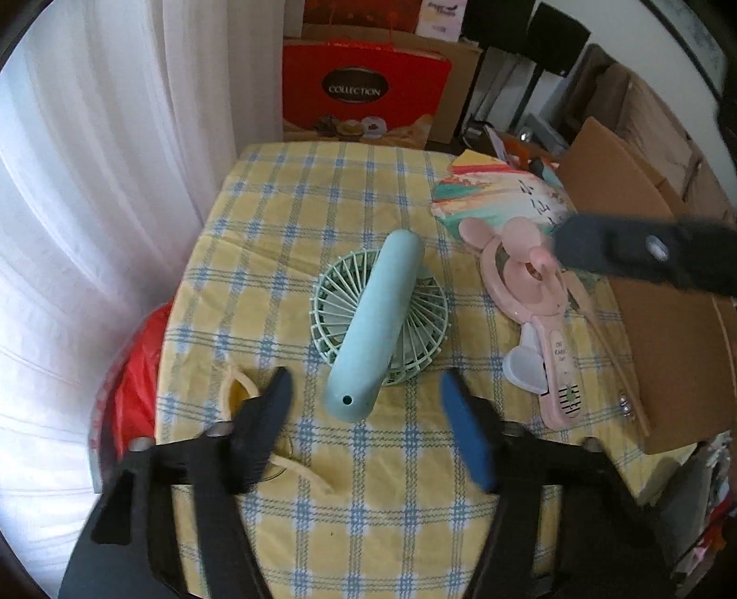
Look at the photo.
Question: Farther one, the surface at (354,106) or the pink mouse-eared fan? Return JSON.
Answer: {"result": "surface at (354,106)"}

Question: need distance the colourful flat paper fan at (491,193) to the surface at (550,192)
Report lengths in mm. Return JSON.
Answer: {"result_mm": 104}

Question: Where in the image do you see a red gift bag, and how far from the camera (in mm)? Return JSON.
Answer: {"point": [365, 90], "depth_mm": 419}

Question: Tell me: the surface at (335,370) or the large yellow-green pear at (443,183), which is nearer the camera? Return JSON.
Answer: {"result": null}

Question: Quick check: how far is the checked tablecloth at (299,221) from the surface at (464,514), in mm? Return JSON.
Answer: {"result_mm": 231}

